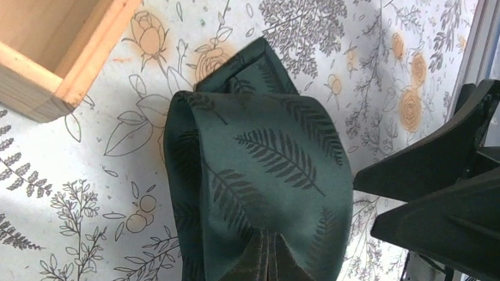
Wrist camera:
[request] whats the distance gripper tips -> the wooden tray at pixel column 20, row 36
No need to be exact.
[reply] Roughly 121 millimetres.
